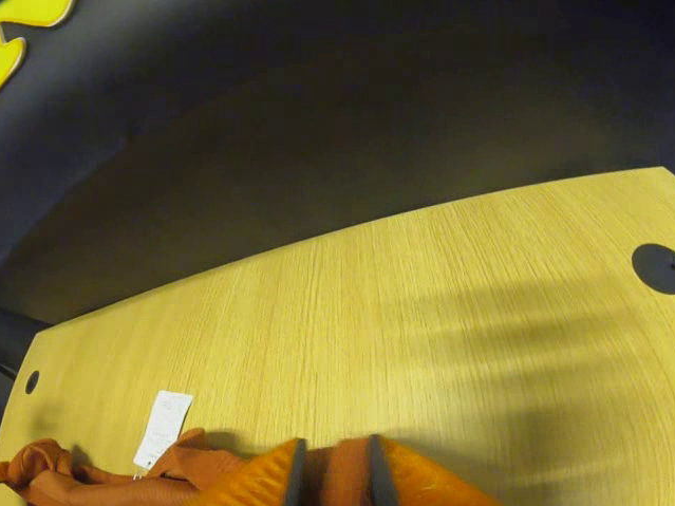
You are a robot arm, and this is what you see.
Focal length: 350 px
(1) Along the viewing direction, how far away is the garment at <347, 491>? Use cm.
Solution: 9.4 centimetres
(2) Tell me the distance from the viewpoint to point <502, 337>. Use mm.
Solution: 197 millimetres
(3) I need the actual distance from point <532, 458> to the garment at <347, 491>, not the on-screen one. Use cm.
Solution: 11.5 centimetres
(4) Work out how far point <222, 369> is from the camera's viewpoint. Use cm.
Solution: 25.5 centimetres
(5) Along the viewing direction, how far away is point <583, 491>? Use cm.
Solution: 9.9 centimetres
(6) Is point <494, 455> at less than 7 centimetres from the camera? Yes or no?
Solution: no
